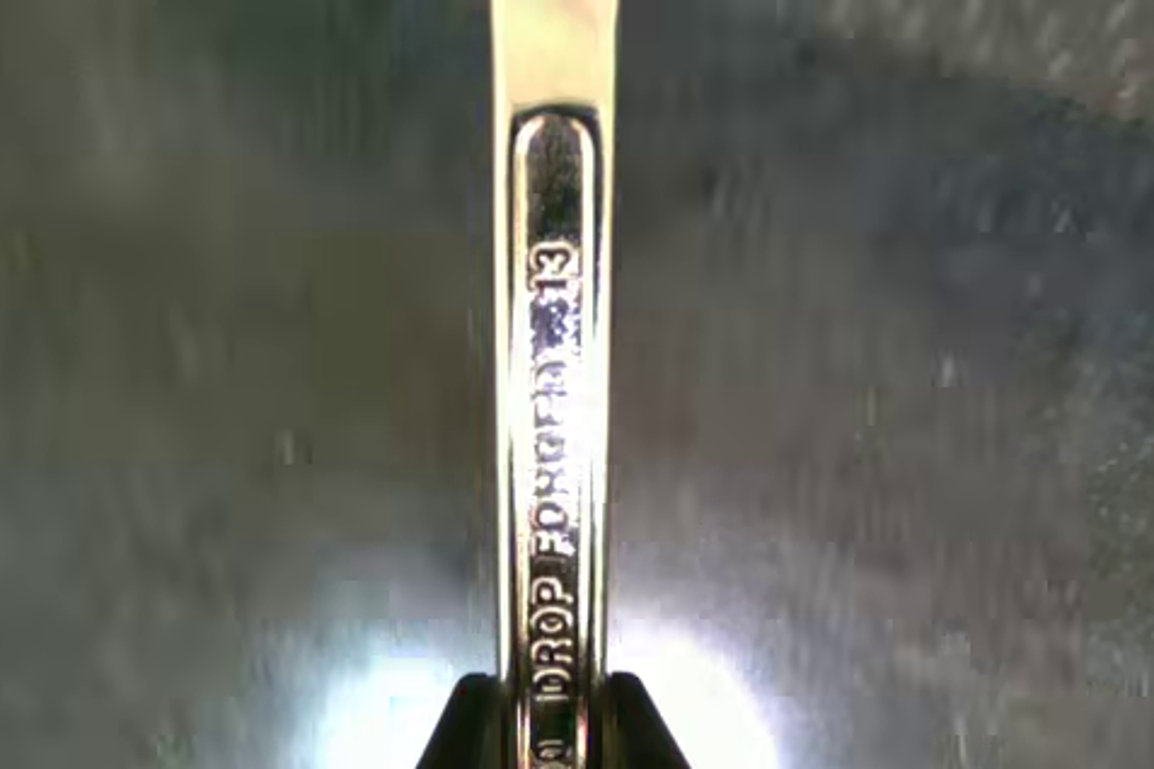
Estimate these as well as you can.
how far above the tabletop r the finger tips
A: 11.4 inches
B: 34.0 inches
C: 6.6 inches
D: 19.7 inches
C
